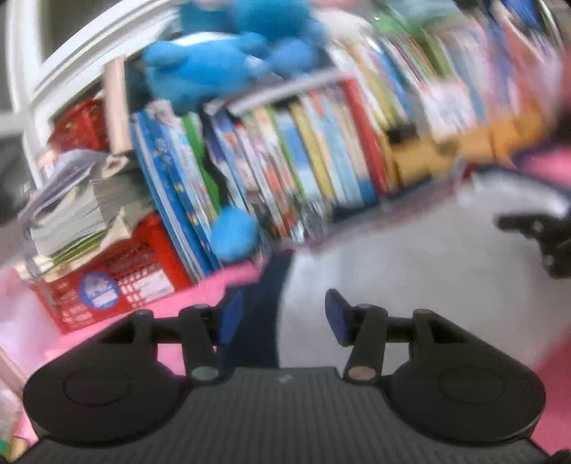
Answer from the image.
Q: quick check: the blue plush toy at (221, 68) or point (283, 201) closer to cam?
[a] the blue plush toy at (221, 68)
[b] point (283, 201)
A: a
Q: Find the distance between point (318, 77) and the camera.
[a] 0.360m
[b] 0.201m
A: a
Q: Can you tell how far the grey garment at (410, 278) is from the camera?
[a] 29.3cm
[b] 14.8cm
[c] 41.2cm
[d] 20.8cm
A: d
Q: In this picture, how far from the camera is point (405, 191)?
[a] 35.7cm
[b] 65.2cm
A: a
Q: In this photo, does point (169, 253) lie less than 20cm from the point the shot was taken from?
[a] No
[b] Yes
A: a
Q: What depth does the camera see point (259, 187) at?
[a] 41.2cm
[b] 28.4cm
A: a
